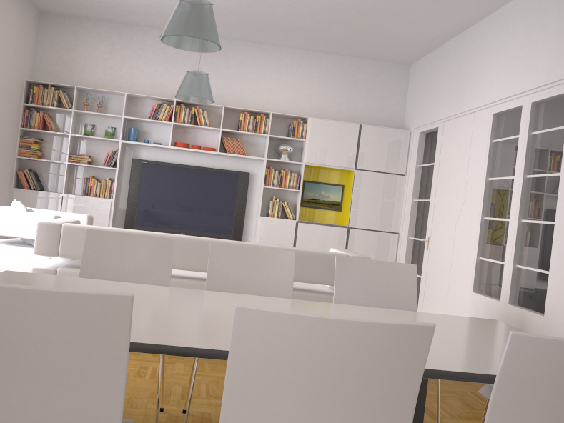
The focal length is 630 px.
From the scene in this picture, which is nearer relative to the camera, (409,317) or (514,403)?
(514,403)

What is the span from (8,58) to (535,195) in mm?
6150

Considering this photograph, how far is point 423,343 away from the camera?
150cm

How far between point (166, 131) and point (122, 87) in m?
0.89

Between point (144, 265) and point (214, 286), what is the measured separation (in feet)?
1.28

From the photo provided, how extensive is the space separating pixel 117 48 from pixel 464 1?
15.8 ft

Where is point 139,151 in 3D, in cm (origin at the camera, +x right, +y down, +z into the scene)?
(-201, -85, 888)

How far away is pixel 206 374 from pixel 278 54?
6.03 meters

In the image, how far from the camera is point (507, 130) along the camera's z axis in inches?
248

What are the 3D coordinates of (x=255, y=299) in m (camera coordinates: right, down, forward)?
(-0.12, 0.41, 2.93)

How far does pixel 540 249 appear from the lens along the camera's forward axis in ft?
17.8

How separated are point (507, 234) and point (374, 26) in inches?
127

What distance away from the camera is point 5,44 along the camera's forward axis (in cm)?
745

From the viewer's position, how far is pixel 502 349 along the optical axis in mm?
2405

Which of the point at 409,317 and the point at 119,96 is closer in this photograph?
the point at 409,317

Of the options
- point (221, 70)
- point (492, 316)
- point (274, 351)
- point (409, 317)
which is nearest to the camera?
point (274, 351)

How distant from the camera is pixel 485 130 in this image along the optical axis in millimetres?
6660

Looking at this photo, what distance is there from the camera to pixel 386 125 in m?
9.41

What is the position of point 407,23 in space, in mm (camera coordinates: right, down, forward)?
(1487, -2220, 7508)

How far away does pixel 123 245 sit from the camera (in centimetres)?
340

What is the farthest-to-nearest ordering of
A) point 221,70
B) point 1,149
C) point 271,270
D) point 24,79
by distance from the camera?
point 221,70, point 24,79, point 1,149, point 271,270

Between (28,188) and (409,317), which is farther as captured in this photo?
(28,188)

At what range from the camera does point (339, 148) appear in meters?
8.93
